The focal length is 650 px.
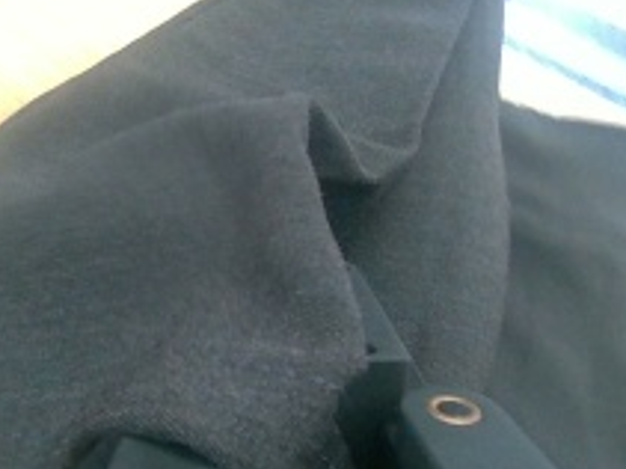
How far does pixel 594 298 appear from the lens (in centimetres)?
35.7

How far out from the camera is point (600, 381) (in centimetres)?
32.6

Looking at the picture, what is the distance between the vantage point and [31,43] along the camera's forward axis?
1.558ft

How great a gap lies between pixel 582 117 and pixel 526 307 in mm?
182

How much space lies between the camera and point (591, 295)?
1.176ft

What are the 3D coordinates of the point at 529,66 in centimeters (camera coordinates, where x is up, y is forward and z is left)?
(12.3, 51.2, -15.7)

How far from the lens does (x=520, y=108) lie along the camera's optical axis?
45.8 centimetres

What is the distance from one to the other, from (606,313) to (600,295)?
1.1 centimetres

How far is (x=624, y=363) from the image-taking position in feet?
1.096

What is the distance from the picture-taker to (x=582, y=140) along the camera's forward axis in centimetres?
44.3

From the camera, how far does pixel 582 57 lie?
168.2 centimetres

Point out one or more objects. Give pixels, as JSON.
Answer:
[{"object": "cloth", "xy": [185, 268]}]

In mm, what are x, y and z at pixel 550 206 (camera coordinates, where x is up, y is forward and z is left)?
(15, 396, -134)
